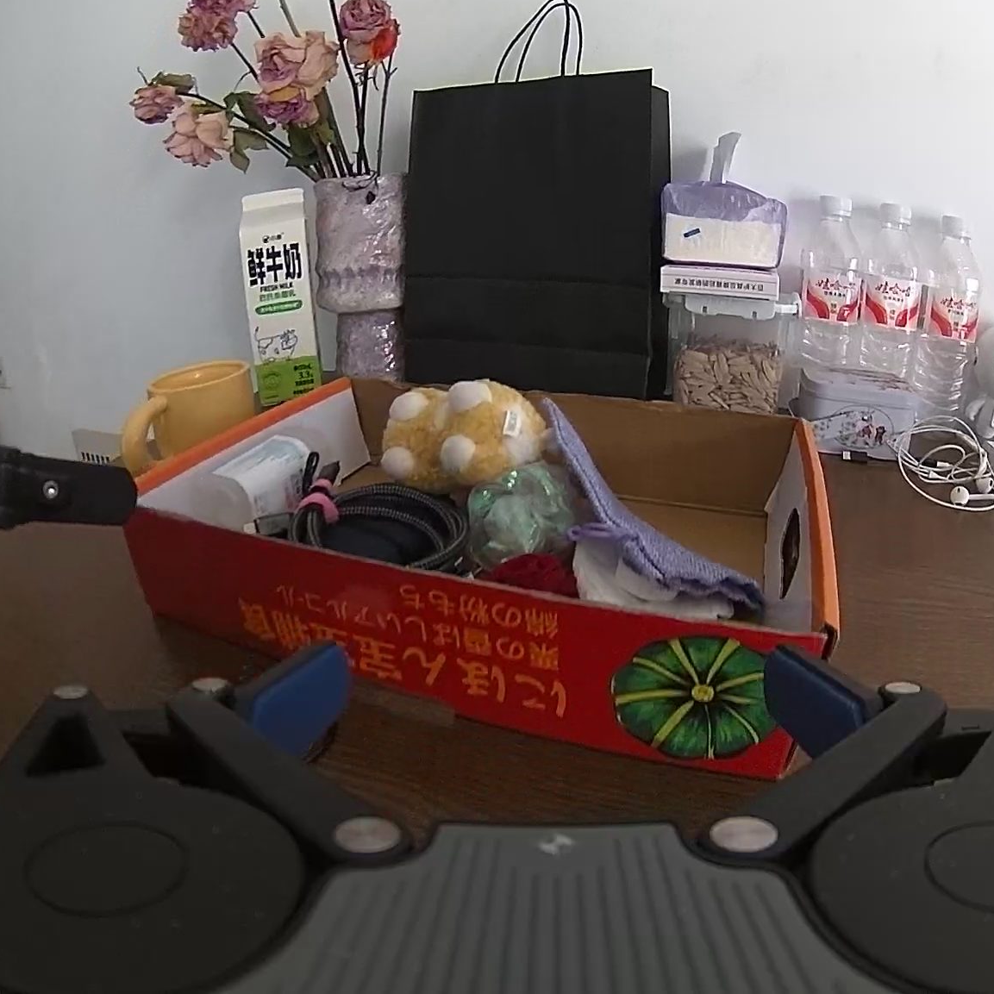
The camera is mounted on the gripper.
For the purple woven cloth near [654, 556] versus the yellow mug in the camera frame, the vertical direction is down.
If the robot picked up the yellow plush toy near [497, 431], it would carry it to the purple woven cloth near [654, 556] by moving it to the right in the frame.
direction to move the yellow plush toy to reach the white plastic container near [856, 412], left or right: right
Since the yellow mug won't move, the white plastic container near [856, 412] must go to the left in the image to meet it.
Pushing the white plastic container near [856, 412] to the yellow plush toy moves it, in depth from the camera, closer
